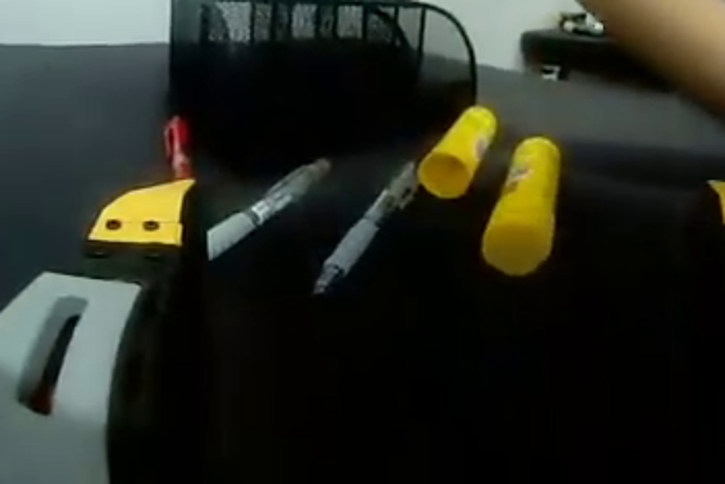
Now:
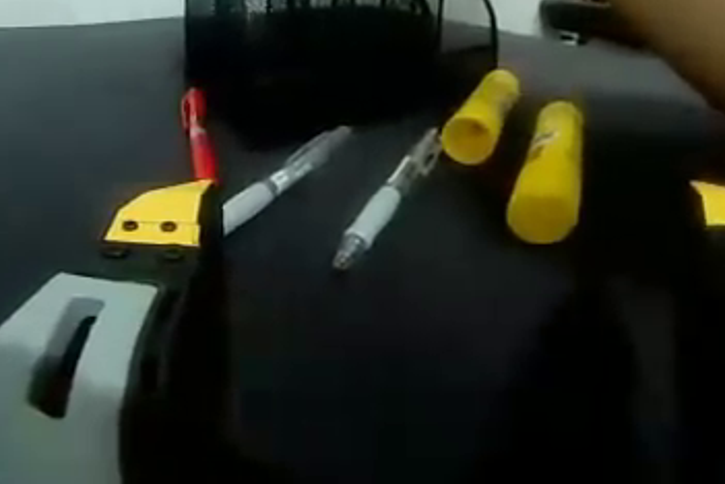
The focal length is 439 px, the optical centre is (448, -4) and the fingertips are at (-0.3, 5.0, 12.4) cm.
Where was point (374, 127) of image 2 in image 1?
[353, 160]
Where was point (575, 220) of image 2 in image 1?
[547, 253]
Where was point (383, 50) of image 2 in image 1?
[363, 84]
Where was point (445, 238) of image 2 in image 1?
[420, 270]
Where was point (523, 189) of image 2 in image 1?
[498, 222]
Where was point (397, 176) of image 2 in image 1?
[375, 210]
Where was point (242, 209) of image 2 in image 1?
[224, 237]
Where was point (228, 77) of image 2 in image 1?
[211, 107]
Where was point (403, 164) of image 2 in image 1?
[381, 197]
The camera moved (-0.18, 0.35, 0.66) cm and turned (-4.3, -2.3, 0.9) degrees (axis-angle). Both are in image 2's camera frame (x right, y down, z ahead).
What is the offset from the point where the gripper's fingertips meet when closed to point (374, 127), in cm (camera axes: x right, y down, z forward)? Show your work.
In image 1: (353, 160)
Lens distortion: small
Without the rotation = (353, 160) rotated by (4.3, 2.3, -0.9) degrees = (376, 124)
Shift in y = 124 − 127 = -3 px, too small to triangulate
Depth ≈ 26.9 cm
Right of the camera ≈ -4.7 cm
Down from the camera ≈ 8.4 cm
From the fingertips = (right, down, depth) − fingertips = (-4.7, 8.4, 26.9) − (-0.3, 5.0, 12.4) = (-4.4, 3.4, 14.5) cm
Between the fingers? no
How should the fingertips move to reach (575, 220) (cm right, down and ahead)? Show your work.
In image 1: (547, 253)
Lens distortion: noticeable, but triangulation still works here
Without the rotation = (547, 253) rotated by (4.3, 2.3, -0.9) degrees = (565, 211)
Shift in x = 565 − 575 = -10 px
Pixels from centre = 565 − 448 = 117 px
Depth = (focal length × move right − pixels from centre × move ahead) ÷ shift = (439 × (-0.18) − 117 × 0.66) ÷ (-10) = (-79.02 − 77.22) ÷ (-10) = -156.24 ÷ (-10) = 15.6 cm
Right of the camera ≈ 5.2 cm
Down from the camera ≈ 9.1 cm
From the fingertips = (right, down, depth) − fingertips = (5.2, 9.1, 15.6) − (-0.3, 5.0, 12.4) = (5.5, 4.1, 3.2) cm
Between the fingers? no
